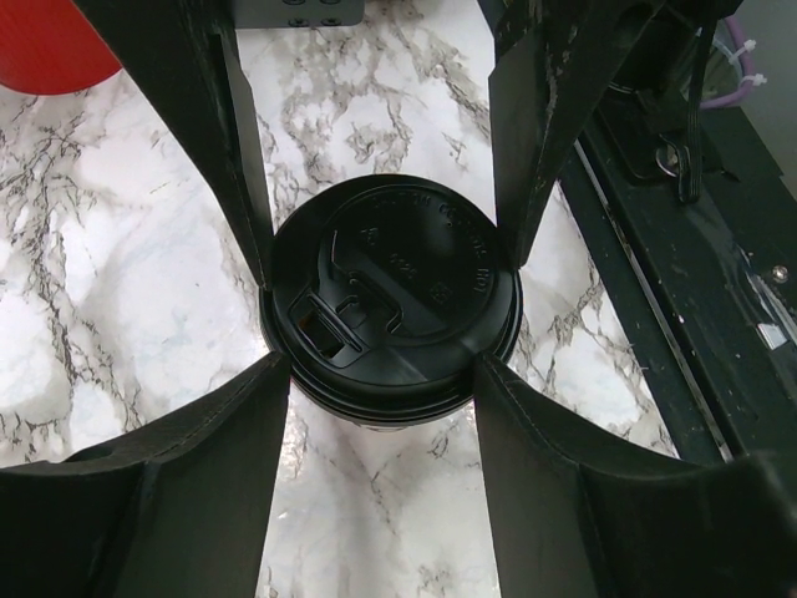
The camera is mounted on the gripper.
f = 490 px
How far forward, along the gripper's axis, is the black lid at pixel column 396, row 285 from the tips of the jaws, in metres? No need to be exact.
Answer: about 0.02 metres
